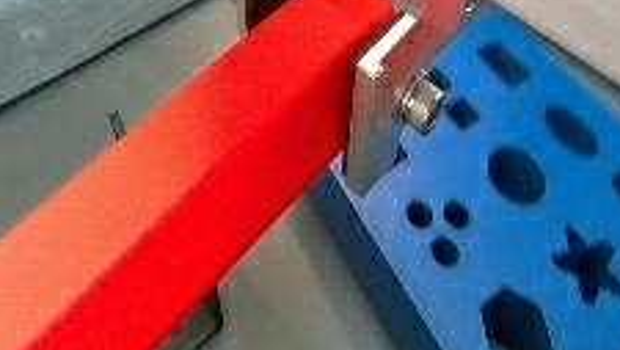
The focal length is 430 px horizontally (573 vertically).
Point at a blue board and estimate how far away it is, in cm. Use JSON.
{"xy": [508, 254], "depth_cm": 28.7}
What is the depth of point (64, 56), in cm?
42.7
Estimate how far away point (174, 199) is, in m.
0.10
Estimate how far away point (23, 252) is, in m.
0.10
